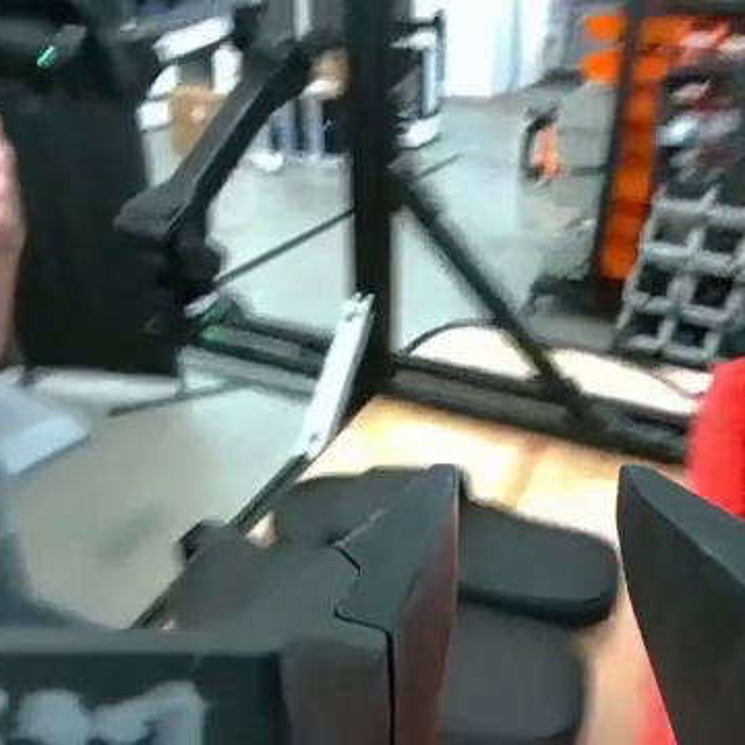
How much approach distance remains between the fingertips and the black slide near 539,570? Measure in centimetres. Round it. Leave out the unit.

28

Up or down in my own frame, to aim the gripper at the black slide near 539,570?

down

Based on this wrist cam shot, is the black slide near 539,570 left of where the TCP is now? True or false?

false

